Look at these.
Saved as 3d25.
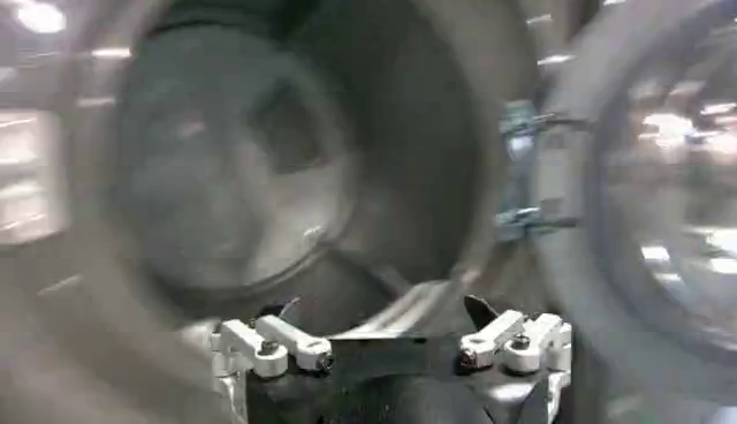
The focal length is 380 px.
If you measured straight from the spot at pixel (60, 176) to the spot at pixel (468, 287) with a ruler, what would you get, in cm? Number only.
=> 41.9
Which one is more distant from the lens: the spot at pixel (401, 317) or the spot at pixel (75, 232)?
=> spot at pixel (401, 317)
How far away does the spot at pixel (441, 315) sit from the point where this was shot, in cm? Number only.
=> 46.4
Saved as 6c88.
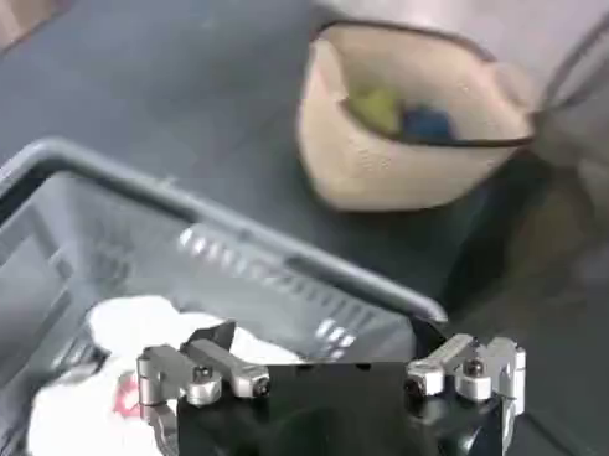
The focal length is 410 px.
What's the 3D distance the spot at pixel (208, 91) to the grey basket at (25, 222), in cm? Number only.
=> 59.4
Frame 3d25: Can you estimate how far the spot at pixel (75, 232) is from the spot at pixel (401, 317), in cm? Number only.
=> 33.8
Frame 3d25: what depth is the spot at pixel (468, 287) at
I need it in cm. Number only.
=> 47.6
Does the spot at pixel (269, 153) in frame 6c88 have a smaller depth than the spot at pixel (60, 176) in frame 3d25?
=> No
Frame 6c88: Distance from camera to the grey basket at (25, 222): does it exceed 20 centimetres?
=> Yes
